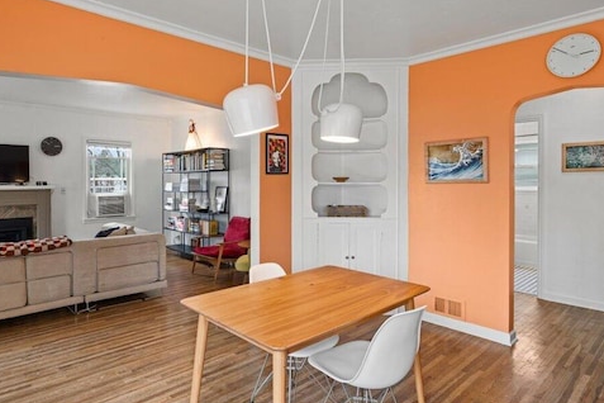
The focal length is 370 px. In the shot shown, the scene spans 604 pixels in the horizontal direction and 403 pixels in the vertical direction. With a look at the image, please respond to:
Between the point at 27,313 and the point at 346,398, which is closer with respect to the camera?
the point at 346,398

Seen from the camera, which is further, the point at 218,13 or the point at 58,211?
the point at 58,211

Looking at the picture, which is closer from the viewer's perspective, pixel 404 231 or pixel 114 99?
pixel 404 231

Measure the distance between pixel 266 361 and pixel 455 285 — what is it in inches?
76.4

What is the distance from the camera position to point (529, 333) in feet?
11.9

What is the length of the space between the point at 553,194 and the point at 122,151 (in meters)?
6.70

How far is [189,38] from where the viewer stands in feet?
9.63

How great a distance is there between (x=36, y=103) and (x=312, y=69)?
15.3 ft

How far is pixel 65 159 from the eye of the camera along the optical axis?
593 cm

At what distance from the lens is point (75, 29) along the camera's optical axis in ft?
7.64

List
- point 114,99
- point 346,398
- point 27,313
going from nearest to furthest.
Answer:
point 346,398, point 27,313, point 114,99

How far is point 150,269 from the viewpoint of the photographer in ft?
13.5

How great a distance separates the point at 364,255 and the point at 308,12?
2.42 metres

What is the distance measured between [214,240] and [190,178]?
128 centimetres

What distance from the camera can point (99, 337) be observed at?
3141mm

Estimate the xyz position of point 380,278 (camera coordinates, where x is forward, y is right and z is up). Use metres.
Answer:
(2.59, 0.52, -0.51)

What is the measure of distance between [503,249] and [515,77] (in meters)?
1.46

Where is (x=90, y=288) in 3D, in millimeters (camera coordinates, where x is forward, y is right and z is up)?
(3697, -2212, -902)

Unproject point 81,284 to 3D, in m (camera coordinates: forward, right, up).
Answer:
(3.63, -2.27, -0.85)

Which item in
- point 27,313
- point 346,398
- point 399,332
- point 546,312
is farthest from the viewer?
point 546,312

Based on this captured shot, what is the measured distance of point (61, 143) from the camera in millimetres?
5845

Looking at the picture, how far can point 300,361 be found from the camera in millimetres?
2894

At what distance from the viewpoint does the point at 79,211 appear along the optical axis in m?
6.13
